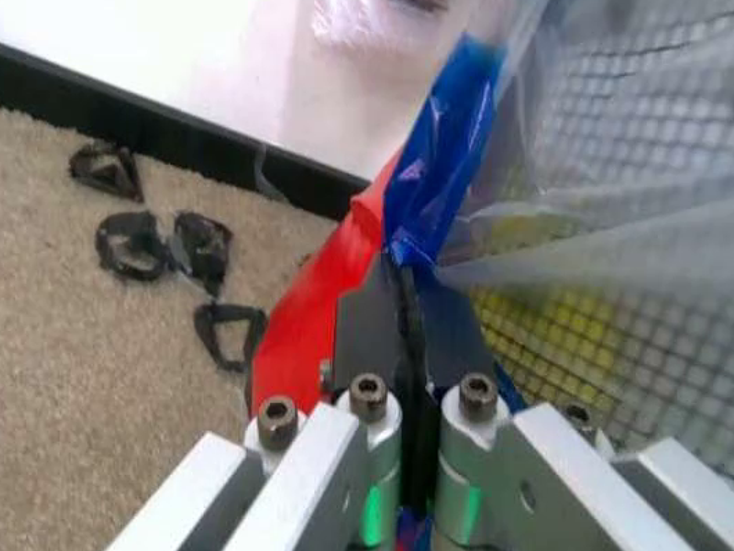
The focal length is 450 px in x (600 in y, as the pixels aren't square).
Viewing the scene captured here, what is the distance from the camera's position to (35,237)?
1.189ft

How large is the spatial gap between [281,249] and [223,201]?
72mm

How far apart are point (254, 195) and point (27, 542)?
0.303 meters

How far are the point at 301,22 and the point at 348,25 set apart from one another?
3.00 inches

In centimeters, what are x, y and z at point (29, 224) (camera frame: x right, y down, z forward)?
(-28.0, -3.2, 36.5)

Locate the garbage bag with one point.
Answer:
[439,166]

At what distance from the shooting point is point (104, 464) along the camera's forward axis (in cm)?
30.5

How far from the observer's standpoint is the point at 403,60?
370 millimetres

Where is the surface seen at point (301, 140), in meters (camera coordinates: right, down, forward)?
(-0.068, -0.106, 0.469)

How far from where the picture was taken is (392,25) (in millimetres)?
351

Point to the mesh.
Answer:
[690,303]

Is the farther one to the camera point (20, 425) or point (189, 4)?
point (189, 4)

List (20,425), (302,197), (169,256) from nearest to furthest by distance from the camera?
1. (20,425)
2. (169,256)
3. (302,197)

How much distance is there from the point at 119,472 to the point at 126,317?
9.9 centimetres

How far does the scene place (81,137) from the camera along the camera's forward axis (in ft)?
1.406

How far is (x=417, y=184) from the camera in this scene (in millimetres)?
137

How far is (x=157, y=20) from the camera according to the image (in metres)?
0.386

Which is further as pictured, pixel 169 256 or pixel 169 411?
pixel 169 256

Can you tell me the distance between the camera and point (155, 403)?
1.119 feet
